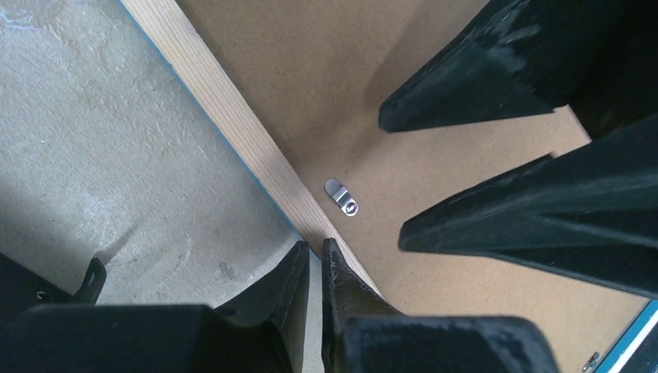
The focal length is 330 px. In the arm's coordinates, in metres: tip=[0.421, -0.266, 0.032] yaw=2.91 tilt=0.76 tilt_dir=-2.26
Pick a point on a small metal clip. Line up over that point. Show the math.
Small metal clip: pixel (337, 190)
Going straight down, the gripper lands at: (304, 234)
Gap right in the image ≈ 0.013 m
Gap up in the image ≈ 0.023 m
Image right, in the arm's axes = (cos(yaw), sin(yaw)) = (cos(2.91), sin(2.91)) = (-0.973, 0.230)
Image up, in the arm's axes = (-sin(yaw), cos(yaw)) = (-0.230, -0.973)
Move = gap right × image right + gap up × image up = 0.013 × (-0.973, 0.230) + 0.023 × (-0.230, -0.973) = (-0.018, -0.019) m
Target = tip + move = (0.421, -0.266) + (-0.018, -0.019) = (0.403, -0.285) m
Distance to move = √((-0.018)² + (-0.019)²) = 0.026 m
Lined up before the move (within 0.02 m)? 0.026 ≥ 0.02, so no
